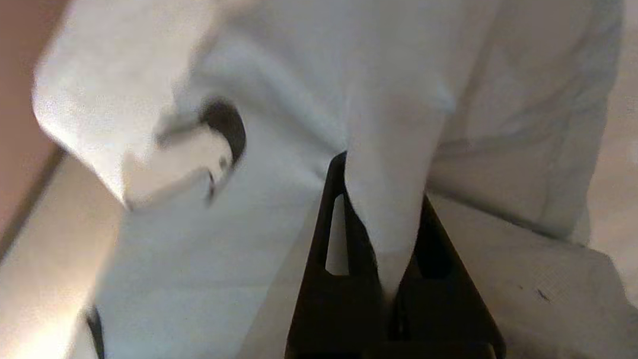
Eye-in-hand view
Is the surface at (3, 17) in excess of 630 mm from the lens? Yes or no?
yes

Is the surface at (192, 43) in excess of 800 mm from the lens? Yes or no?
no

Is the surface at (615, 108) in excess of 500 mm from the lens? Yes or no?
no

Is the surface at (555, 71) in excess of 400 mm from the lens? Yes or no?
no

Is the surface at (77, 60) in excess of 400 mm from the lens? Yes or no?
yes

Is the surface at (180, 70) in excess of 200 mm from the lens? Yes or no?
yes

